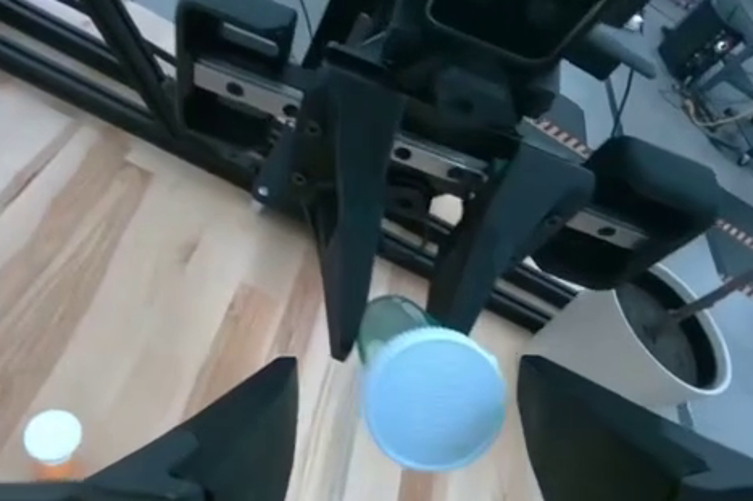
### how wide the white cap located at 436,390 is? I need it in millimetres. Roughly is fine. Return JSON.
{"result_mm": 27}

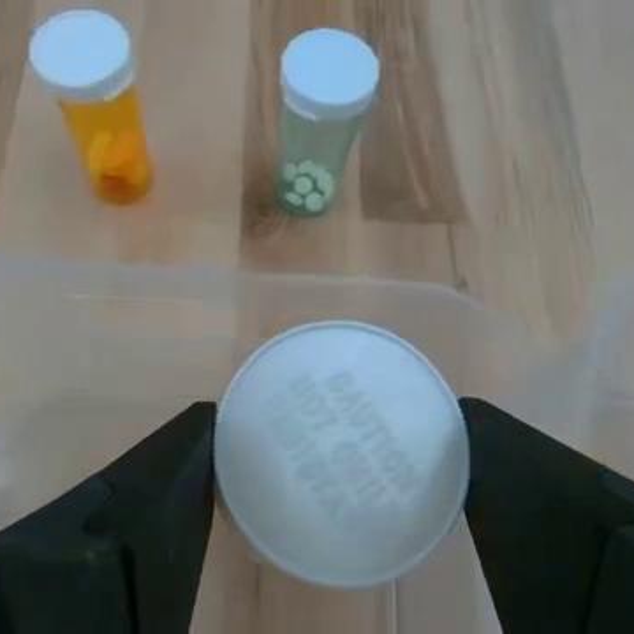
### how wide the cap located at 339,449 is? I need it in millimetres. Roughly is fine. Return JSON.
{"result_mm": 41}

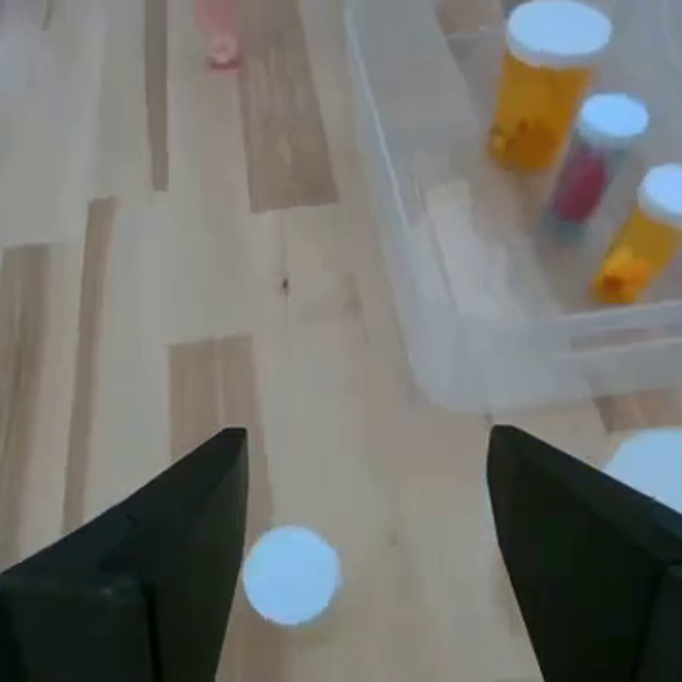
### how wide the large white cap located at 610,124 is? I need it in millimetres. Roughly is fine. Return JSON.
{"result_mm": 27}

